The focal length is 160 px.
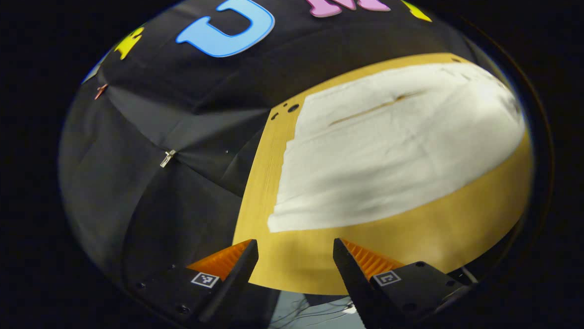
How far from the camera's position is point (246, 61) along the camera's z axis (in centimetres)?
42.2

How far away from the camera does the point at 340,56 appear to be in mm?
421

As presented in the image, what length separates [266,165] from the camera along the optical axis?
440 mm

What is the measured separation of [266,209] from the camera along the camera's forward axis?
0.337m

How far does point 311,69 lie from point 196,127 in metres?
0.551

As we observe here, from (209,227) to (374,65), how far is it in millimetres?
1060

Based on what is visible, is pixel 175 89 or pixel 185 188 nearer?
pixel 175 89

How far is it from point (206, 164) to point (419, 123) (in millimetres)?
781

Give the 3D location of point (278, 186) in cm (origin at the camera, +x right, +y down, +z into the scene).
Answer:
(-3.2, 5.8, 35.9)

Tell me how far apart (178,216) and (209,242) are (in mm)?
203

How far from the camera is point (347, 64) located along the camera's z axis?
45.4 cm

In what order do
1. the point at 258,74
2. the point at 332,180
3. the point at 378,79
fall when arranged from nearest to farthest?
the point at 332,180
the point at 378,79
the point at 258,74

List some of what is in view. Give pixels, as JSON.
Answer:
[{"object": "white trousers", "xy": [393, 153]}, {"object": "bare wooden counter", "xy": [314, 257]}]

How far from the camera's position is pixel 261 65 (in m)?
0.449

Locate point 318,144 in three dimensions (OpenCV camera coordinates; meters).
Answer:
(0.062, -0.053, 0.363)

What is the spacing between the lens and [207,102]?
550 millimetres

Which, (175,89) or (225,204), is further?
(225,204)

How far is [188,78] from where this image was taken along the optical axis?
425 mm
